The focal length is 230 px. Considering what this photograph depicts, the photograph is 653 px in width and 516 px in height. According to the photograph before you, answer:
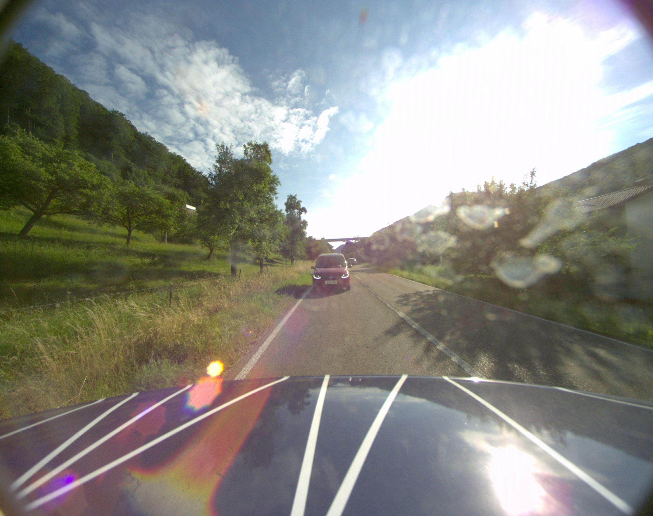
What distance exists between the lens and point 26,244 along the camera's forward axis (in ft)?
39.9

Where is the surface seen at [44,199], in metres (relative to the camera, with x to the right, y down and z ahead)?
(-18.62, -4.03, 15.07)

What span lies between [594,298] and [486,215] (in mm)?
7518

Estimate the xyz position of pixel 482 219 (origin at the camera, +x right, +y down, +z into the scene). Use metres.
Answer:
(7.26, -1.92, 10.80)

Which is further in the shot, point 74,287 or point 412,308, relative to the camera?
point 74,287

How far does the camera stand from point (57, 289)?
8636 mm

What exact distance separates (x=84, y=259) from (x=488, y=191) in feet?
67.4

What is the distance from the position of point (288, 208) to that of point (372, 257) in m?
33.8

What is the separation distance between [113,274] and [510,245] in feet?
62.5

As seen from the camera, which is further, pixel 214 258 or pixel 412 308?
pixel 214 258

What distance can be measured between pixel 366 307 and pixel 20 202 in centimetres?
2088

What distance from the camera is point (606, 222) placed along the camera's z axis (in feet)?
69.7

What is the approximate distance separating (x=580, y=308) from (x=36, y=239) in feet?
111

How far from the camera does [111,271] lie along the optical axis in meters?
11.7

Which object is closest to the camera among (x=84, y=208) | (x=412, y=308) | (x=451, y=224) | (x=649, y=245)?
(x=412, y=308)

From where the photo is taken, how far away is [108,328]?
201 inches

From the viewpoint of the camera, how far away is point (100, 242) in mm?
18159

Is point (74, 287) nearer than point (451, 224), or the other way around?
point (74, 287)

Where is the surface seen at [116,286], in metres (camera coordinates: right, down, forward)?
(-9.26, 1.15, 10.04)

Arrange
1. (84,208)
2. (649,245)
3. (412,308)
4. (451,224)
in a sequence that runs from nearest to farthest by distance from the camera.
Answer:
(412,308) → (451,224) → (84,208) → (649,245)

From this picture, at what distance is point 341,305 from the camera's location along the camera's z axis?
7.96 m

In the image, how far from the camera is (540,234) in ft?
33.9

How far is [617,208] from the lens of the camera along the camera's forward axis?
66.7ft
